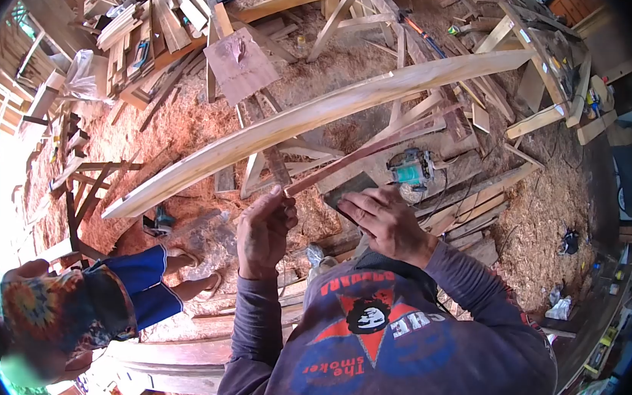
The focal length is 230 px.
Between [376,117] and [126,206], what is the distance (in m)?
1.53

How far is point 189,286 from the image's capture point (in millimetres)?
1272

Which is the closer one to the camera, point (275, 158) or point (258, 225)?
point (258, 225)

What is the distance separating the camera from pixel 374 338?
268mm

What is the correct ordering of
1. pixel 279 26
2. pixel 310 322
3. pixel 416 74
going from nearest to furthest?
pixel 310 322 < pixel 416 74 < pixel 279 26

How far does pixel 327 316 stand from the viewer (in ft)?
1.22

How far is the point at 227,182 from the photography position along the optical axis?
1.47 metres

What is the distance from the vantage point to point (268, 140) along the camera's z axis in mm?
690

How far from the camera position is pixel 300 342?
32.5 centimetres

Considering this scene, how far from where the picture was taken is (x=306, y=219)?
150.4 cm

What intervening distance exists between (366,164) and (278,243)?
116.6 cm

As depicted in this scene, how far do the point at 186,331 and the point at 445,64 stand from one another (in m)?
2.35

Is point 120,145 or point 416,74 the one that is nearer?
point 416,74

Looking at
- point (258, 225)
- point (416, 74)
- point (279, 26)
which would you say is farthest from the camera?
point (279, 26)

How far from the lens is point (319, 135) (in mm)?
1535

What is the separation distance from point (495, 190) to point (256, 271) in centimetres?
196.0

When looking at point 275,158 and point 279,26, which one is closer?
point 275,158

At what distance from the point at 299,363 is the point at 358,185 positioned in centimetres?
31.6

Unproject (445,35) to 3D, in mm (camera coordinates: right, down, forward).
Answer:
(1277, -1586, 1617)

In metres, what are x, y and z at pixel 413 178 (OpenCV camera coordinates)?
(0.604, -0.119, 1.358)

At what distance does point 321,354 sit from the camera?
0.27 m

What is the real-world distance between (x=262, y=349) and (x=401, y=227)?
0.31 meters

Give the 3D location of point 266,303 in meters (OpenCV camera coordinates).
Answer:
(-0.078, 0.169, 0.341)
